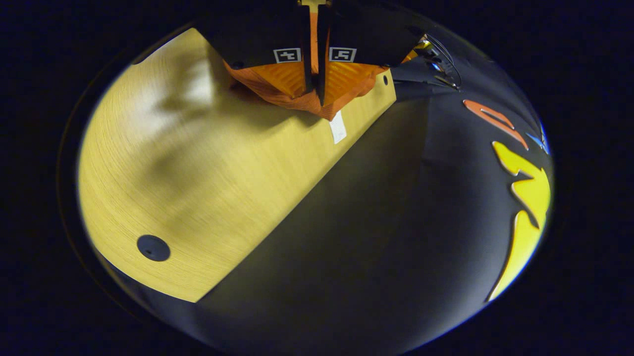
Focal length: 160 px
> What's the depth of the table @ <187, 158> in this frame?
14.7 centimetres
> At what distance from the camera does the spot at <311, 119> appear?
28.6 centimetres
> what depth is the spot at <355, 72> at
8.0 centimetres
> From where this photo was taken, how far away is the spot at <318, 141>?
32.0 centimetres
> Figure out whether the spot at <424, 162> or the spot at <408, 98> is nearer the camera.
The spot at <424, 162>
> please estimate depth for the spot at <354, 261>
15.4 centimetres
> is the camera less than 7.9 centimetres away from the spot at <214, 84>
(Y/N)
N
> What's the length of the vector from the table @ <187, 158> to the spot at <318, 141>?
24.4 centimetres
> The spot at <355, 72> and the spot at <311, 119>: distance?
21.3 centimetres
